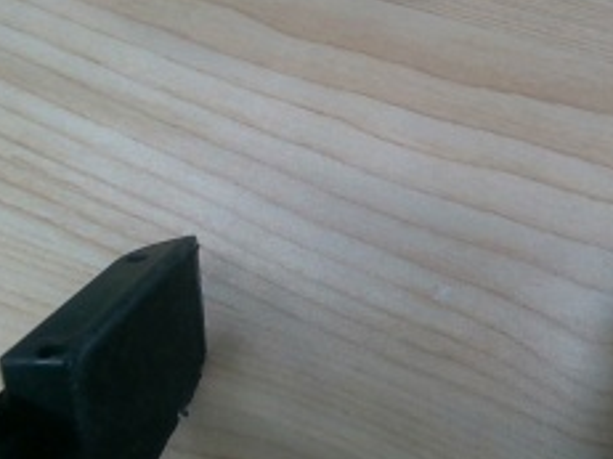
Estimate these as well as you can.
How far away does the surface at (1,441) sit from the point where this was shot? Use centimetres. 6.2 centimeters.
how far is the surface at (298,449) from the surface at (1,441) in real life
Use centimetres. 4.7 centimeters.
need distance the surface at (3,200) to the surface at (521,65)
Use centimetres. 11.6 centimeters.
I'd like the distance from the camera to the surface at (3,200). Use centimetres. 12.7 centimeters.
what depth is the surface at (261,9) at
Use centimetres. 14.7 centimeters.
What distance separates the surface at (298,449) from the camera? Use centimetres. 9.5 centimeters.
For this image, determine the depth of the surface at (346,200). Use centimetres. 11.8 centimeters.
